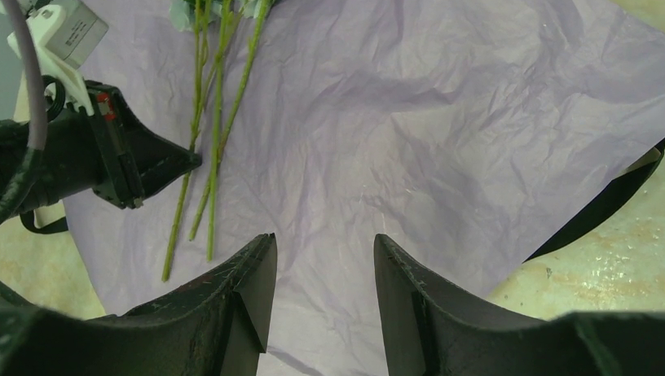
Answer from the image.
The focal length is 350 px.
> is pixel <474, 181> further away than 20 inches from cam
no
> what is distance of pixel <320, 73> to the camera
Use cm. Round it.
31 centimetres
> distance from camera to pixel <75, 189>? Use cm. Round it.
27 centimetres
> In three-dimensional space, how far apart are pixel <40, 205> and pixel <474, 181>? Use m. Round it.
0.31 metres
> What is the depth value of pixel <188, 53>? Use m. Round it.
0.39 metres
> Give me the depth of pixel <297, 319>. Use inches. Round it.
12 inches
